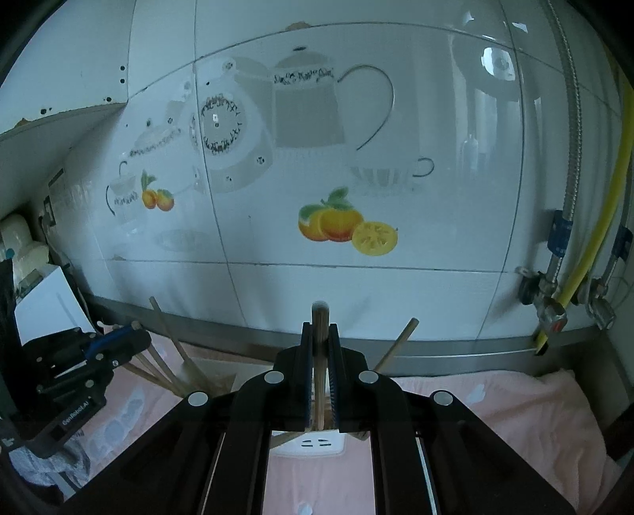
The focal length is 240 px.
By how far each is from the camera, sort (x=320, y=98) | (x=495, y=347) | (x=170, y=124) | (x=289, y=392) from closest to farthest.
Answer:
1. (x=289, y=392)
2. (x=320, y=98)
3. (x=170, y=124)
4. (x=495, y=347)

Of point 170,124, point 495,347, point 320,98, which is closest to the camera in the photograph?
point 320,98

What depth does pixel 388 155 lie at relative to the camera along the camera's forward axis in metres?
0.192

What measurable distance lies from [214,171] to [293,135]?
0.096 m

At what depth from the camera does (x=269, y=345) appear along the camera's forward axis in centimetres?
32.4

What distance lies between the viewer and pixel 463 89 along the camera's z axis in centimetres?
14.1

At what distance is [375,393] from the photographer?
0.070 m

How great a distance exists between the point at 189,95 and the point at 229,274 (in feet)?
0.743

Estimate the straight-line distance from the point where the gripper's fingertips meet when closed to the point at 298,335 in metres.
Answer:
0.209

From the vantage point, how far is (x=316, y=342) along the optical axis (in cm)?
11.2

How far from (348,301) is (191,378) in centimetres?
21.2

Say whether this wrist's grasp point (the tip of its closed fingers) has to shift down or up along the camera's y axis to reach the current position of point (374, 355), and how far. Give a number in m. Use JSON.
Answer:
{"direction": "down", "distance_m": 0.075}

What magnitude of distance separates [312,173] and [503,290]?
0.258 metres

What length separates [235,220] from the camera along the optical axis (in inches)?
10.12

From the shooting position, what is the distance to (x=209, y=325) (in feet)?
1.173

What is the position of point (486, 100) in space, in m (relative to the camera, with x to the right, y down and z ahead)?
(0.155, -0.154, 0.139)

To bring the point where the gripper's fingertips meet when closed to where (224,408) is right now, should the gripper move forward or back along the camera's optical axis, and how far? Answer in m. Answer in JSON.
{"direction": "back", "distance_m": 0.063}

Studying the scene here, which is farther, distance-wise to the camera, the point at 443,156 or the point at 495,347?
the point at 495,347

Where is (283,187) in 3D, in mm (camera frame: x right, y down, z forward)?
(-31, -80, 228)

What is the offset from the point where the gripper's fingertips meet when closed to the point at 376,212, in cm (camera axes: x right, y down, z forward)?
(5.6, -9.1, 9.3)

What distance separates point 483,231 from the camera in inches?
8.06

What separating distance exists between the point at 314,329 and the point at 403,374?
0.248 metres

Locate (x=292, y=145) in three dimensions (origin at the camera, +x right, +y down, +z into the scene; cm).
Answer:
(-2.2, -11.5, 20.5)

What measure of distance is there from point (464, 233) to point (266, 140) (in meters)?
0.215

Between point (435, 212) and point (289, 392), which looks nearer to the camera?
point (289, 392)

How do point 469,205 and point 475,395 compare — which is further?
point 475,395

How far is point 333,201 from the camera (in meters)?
0.226
